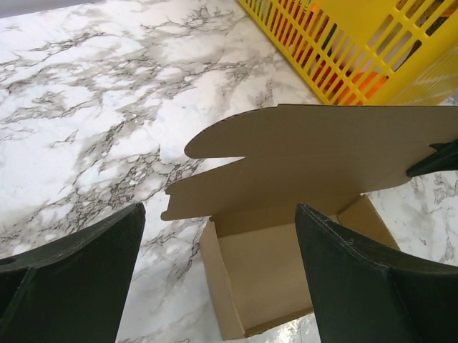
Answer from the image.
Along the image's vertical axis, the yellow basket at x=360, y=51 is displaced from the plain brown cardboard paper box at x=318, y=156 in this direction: up.
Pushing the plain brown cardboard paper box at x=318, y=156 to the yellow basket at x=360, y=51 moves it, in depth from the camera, farther
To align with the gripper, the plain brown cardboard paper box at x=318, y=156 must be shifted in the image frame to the left.
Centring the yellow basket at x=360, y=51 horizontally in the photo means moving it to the left.
